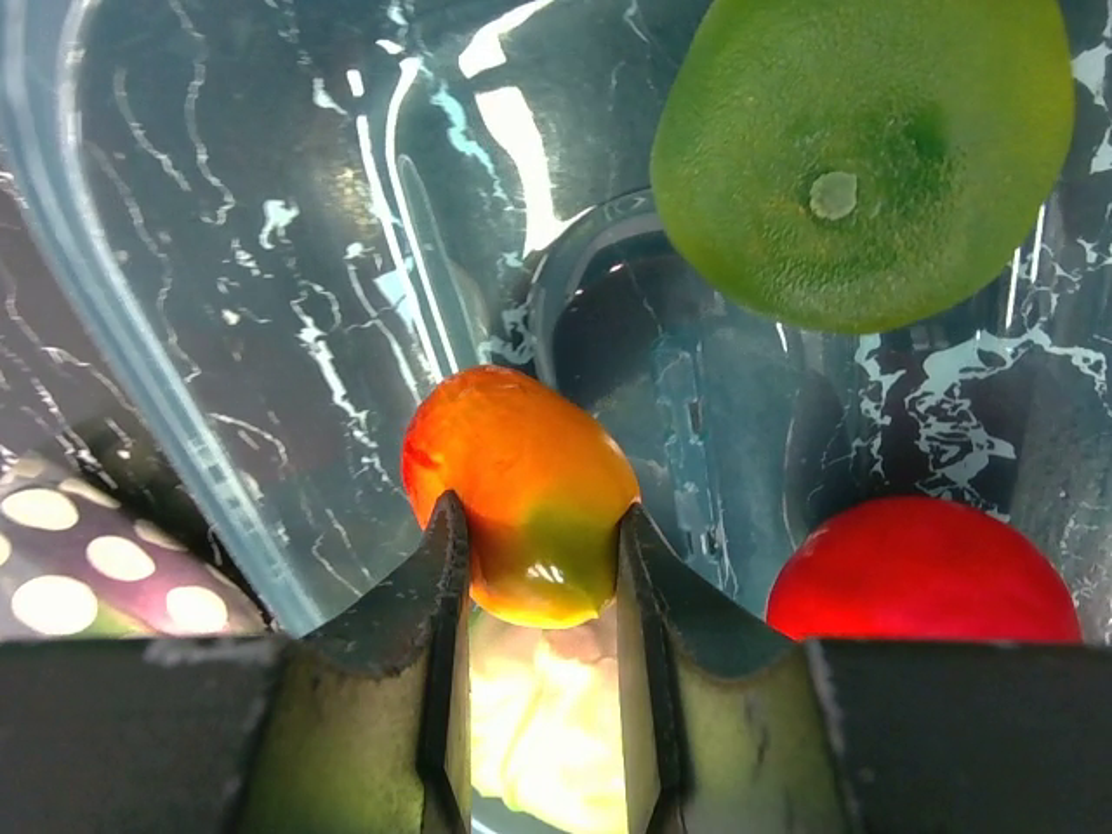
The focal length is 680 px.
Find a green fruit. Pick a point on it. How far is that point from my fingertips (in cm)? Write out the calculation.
Where the fingertips would meet: at (554, 513), depth ~ 14.9 cm
Green fruit: at (860, 157), depth ~ 11.0 cm
Forward = object depth - fingertip depth = 11.0 - 14.9 = -3.9 cm
Right of the fingertips ~ 5.0 cm
Down from the fingertips ~ -6.3 cm
Straight-line distance = sqrt(forward**2 + right**2 + down**2) = sqrt((-3.9)**2 + 5.0**2 + (-6.3)**2) = 8.9 cm
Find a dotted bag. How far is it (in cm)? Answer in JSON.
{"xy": [70, 582], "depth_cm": 28.7}
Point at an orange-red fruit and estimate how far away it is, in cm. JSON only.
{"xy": [518, 478], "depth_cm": 13.5}
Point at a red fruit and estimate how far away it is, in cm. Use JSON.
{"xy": [921, 582], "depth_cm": 16.6}
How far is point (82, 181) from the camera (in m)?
0.14
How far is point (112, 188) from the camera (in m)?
0.24
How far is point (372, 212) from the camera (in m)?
0.21
